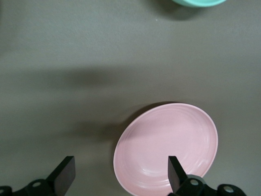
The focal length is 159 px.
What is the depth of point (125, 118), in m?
0.27
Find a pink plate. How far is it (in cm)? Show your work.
Position in the image: (165, 149)
Endpoints: (115, 174), (214, 124)
Size in the image = √((214 − 115)² + (174 − 124)²) = 111 px
Actual size ≈ 19.6 cm
Distance = focal length × actual size / size in the image = 159 × 19.6 / 111 = 28.1 cm
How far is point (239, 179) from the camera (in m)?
0.38
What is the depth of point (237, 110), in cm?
31.9
